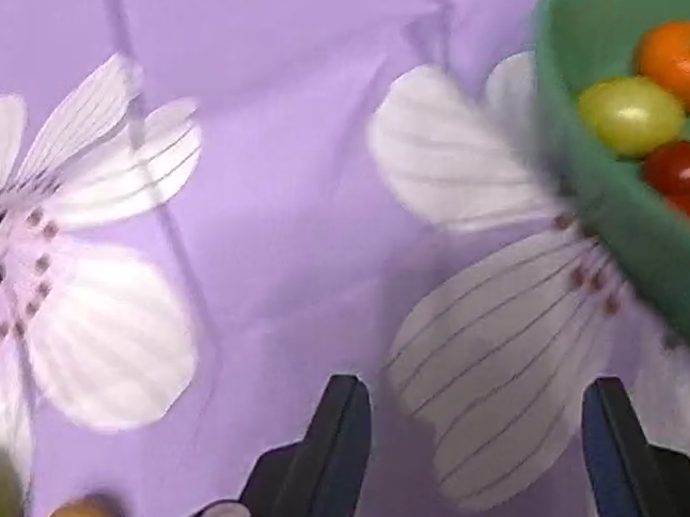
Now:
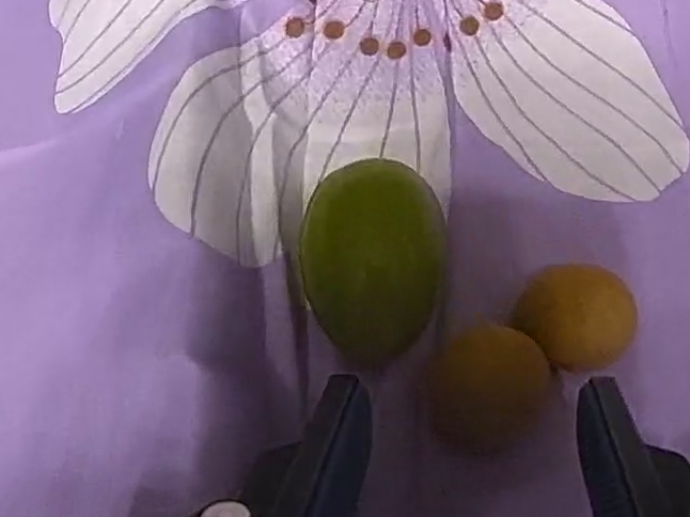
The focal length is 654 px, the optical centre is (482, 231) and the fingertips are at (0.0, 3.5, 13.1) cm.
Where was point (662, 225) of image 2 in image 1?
[170, 440]
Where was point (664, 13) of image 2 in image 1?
[171, 230]
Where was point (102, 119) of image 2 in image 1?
out of view
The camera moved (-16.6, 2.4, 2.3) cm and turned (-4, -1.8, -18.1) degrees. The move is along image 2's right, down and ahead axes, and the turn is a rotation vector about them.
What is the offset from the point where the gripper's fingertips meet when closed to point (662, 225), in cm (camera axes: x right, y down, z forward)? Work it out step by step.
Same point in image 1: (170, 440)
Lens distortion: too large to triangulate
Depth by eye: about 18.0 cm
Right of the camera = (x - centre x) * depth / focal length = (662 - 482) * 18.0 / 654 = 5.0 cm
Down from the camera = (y - centre y) * depth / focal length = (225 - 231) * 18.0 / 654 = -0.2 cm
Offset = (right, down, depth) - fingertips = (5.0, -0.2, 18.0) - (0.0, 3.5, 13.1) = (5.0, -3.7, 4.9) cm
Is that point where the fingertips would close? no
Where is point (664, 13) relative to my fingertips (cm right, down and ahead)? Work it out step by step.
Same point in image 1: (171, 230)
Lens distortion: too large to triangulate
Depth by eye: about 21.0 cm
Right of the camera: about 6.3 cm
Down from the camera: about -7.5 cm
Offset = (right, down, depth) - fingertips = (6.3, -7.5, 21.0) - (0.0, 3.5, 13.1) = (6.3, -11.0, 7.9) cm
Is that point where the fingertips would close? no
